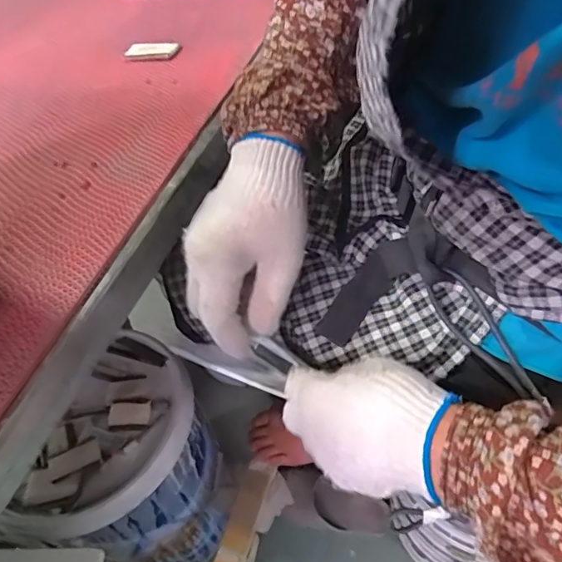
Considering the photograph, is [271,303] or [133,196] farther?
[133,196]

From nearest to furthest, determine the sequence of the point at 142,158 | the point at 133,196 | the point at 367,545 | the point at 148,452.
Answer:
the point at 133,196
the point at 142,158
the point at 148,452
the point at 367,545

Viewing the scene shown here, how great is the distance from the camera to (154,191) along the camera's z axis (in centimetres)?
41.3

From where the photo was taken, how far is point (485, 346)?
1.175 ft

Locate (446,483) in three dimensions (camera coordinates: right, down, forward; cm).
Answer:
(9.0, 11.0, 26.2)

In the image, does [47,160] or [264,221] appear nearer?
[264,221]

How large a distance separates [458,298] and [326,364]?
0.119 metres

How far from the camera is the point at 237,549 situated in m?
0.690

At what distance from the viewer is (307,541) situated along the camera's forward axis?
869mm

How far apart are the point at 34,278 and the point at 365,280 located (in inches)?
9.80

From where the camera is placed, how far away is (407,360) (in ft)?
1.238

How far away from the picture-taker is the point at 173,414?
2.223 ft

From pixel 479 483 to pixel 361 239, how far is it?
232mm

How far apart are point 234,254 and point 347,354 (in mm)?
132

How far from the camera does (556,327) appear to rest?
316 millimetres

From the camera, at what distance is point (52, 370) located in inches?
12.42

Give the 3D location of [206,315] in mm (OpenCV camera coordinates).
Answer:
(-51, 24, 347)

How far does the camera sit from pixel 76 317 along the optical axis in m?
0.334

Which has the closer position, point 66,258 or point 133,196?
point 66,258

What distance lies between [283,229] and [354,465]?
16.3 centimetres

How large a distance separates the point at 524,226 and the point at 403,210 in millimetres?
116

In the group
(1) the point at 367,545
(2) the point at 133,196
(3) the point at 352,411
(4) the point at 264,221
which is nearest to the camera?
(3) the point at 352,411

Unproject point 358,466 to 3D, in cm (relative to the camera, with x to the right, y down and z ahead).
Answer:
(4.9, 11.7, 30.9)
